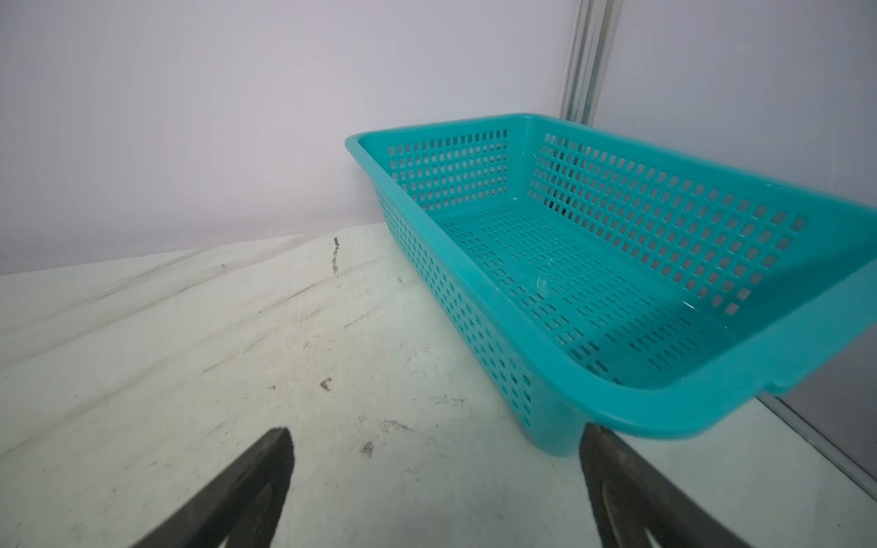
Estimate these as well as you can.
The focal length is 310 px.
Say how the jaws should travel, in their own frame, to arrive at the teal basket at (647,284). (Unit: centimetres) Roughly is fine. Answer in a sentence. In the end effector's own frame, reaching the teal basket at (647,284) takes a move of 21 centimeters right, 6 centimeters down and 20 centimeters forward.
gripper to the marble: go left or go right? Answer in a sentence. To line up with the marble, the gripper must shift left.
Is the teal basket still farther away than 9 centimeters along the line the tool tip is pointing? yes
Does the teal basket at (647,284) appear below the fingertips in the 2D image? No.
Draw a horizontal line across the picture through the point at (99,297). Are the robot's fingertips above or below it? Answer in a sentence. In the picture, the robot's fingertips are below the point at (99,297).
